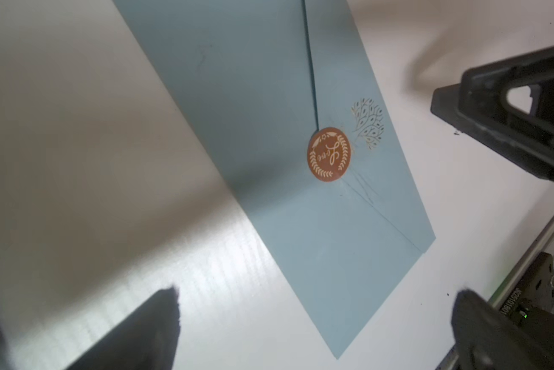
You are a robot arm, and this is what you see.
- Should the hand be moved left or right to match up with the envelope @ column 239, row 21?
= left
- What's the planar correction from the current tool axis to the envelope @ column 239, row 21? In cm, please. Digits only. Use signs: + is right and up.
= [-3.7, +7.6]
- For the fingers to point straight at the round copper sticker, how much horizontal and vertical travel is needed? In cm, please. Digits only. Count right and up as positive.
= [+0.8, +0.9]
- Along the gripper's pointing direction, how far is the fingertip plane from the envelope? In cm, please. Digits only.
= 8.3
